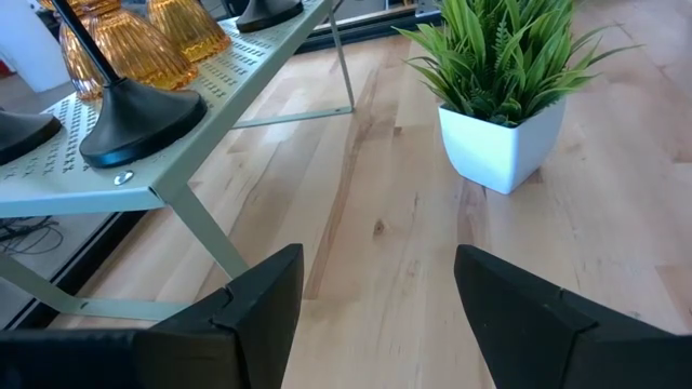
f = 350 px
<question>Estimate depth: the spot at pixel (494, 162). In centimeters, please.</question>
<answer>Around 25.9cm</answer>
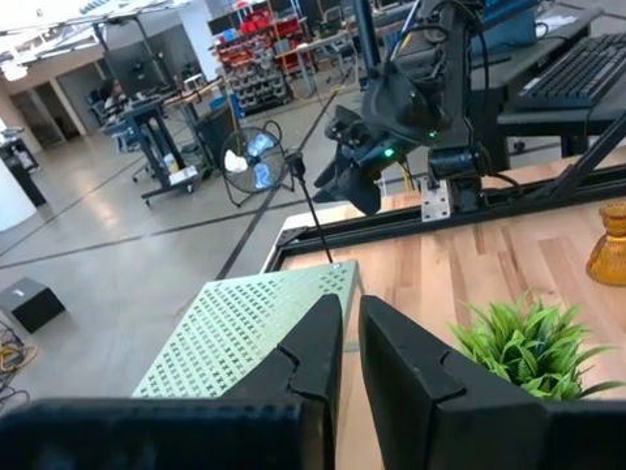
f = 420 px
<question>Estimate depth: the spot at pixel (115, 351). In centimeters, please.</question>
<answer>Around 232.7cm</answer>
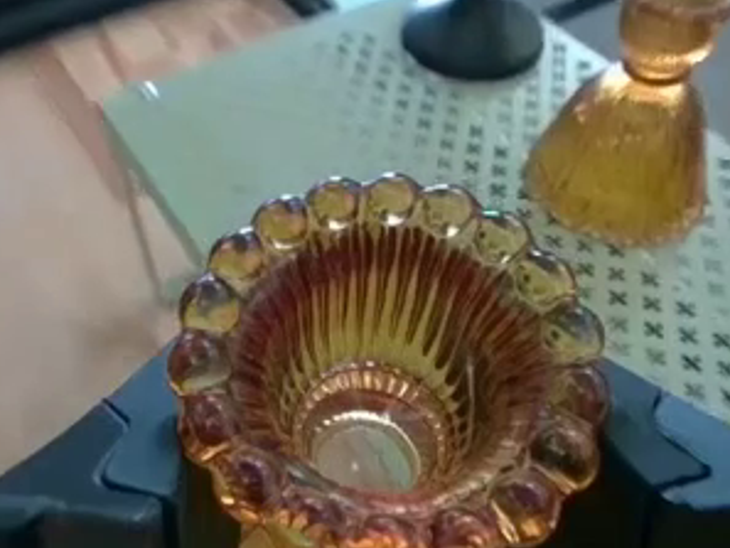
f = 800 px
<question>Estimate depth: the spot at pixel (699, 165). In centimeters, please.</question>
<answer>Around 30.8cm</answer>
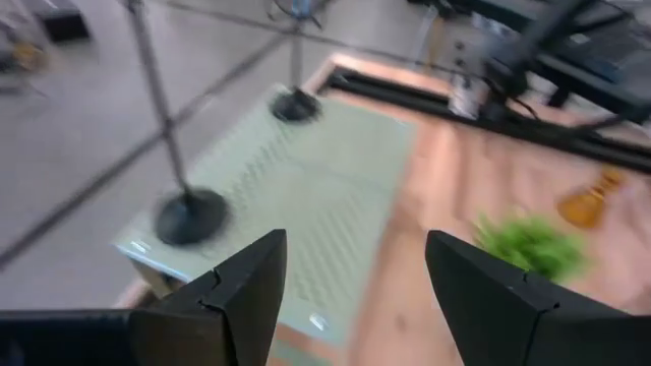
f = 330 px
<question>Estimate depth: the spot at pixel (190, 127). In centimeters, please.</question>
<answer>Around 193.5cm</answer>
